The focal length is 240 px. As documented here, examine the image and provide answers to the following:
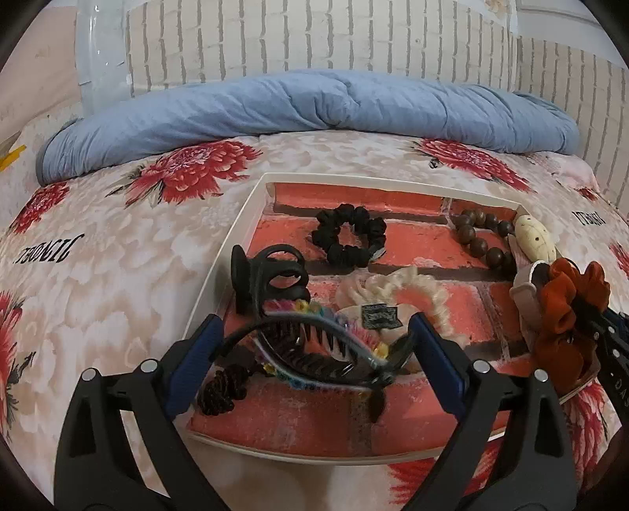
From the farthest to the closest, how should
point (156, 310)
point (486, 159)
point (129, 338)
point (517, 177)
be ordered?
point (486, 159), point (517, 177), point (156, 310), point (129, 338)

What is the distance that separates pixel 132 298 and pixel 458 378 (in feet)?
0.71

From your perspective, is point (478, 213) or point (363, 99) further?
point (363, 99)

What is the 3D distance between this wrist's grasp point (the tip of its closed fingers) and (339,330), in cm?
3.9

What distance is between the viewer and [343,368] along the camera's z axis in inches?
3.70

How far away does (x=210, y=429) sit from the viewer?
0.10 m

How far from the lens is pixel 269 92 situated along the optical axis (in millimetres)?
437

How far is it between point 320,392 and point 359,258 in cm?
9.6

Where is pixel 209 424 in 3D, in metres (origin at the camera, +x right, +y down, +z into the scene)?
(-0.057, 0.094, 0.097)

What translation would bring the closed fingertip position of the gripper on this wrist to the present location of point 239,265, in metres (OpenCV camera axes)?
(-0.042, -0.026, 0.003)

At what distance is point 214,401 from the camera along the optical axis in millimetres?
99

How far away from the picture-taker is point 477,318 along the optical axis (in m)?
0.15

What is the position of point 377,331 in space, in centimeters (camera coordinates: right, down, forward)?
(3.6, 4.6, 13.0)

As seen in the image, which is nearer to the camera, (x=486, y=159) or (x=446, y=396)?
(x=446, y=396)

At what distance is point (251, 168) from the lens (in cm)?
35.0

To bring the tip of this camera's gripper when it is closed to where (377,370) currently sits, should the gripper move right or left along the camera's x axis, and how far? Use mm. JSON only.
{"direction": "right", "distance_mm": 26}

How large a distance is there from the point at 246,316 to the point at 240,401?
58mm

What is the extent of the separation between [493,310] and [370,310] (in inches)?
4.48

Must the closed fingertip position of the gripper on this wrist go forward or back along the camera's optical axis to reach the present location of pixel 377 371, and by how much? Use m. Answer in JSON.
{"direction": "back", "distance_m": 0.041}

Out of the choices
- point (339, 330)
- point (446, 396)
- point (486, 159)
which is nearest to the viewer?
point (446, 396)

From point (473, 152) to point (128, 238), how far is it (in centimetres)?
70.7

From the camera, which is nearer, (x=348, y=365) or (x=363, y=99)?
(x=348, y=365)

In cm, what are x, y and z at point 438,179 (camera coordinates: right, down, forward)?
(18.4, -10.5, 31.7)

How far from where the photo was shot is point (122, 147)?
0.41 m

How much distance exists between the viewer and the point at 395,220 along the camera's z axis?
24.0 centimetres

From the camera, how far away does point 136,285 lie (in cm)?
16.5

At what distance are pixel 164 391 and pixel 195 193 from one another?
28.5 centimetres
